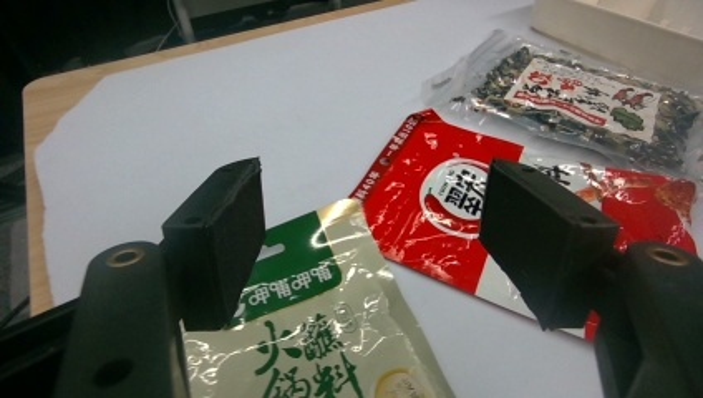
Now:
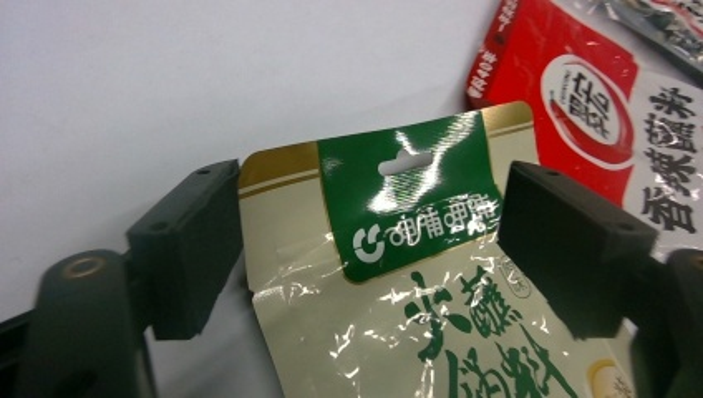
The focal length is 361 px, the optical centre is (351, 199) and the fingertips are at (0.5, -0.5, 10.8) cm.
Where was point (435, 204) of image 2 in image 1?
[286, 275]
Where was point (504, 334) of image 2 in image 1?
[325, 357]
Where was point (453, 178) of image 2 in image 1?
[305, 258]
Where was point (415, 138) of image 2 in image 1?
[278, 234]
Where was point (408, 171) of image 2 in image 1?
[269, 257]
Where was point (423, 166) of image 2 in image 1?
[280, 253]
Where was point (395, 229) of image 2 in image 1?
[253, 294]
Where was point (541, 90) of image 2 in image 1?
[419, 189]
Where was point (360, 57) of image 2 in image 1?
[279, 192]
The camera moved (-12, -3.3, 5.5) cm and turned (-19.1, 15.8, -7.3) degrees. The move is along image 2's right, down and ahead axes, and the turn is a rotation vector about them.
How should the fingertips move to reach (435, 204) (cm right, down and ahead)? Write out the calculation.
Same point in image 1: (286, 275)
Lens distortion: small
With the camera's turn undone = (286, 275) rotated by (19.1, -15.8, 7.3) degrees = (173, 138)
Disparity in x = 173 - 435 = -262 px
Pixels from centre = 173 - 351 = -178 px
Depth = (focal length × move right - pixels from centre × move ahead) / disparity = (361 × (-12) - (-178) × 5.5) / (-262) = (-4332 - (-979)) / (-262) = -3353 / (-262) = 12.8 cm
Right of the camera = (x - centre x) × depth / focal length = (435 - 351) × 12.8 / 361 = 3.0 cm
Down from the camera = (y - centre y) × depth / focal length = (204 - 199) × 12.8 / 361 = 0.2 cm
Offset = (right, down, depth) - fingertips = (3.0, 0.2, 12.8) - (0.5, -0.5, 10.8) = (2.5, 0.7, 2.0) cm
Between the fingers? no
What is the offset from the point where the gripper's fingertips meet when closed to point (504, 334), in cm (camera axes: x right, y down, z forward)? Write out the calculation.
Same point in image 1: (325, 357)
Lens distortion: small
With the camera's turn undone = (325, 357) rotated by (19.1, -15.8, 7.3) degrees = (214, 222)
Disparity in x = 214 - 504 = -290 px
Pixels from centre = 214 - 351 = -137 px
Depth = (focal length × move right - pixels from centre × move ahead) / disparity = (361 × (-12) - (-137) × 5.5) / (-290) = (-4332 - (-753.5)) / (-290) = -3578.5 / (-290) = 12.3 cm
Right of the camera = (x - centre x) × depth / focal length = (504 - 351) × 12.3 / 361 = 5.2 cm
Down from the camera = (y - centre y) × depth / focal length = (334 - 199) × 12.3 / 361 = 4.6 cm
Offset = (right, down, depth) - fingertips = (5.2, 4.6, 12.3) - (0.5, -0.5, 10.8) = (4.7, 5.1, 1.5) cm
Between the fingers? no
